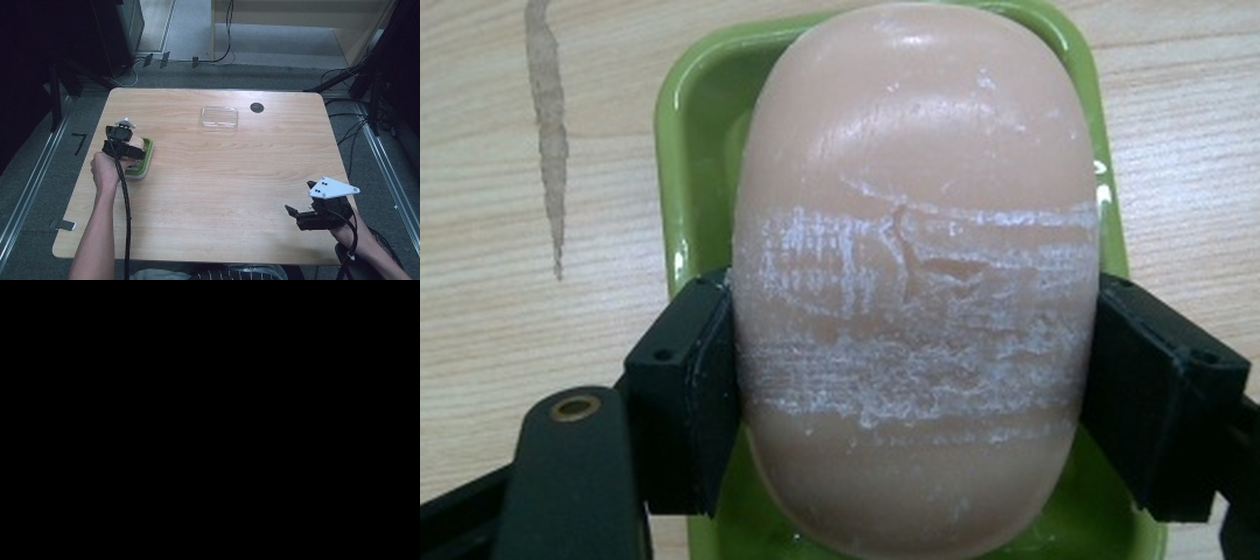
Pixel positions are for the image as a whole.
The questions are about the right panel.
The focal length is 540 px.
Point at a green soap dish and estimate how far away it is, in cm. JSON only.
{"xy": [685, 186], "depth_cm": 11.7}
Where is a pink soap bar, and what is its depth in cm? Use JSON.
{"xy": [914, 276], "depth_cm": 6.9}
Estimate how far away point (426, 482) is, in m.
0.148
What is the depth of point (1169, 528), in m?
0.134
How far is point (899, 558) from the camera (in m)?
0.079
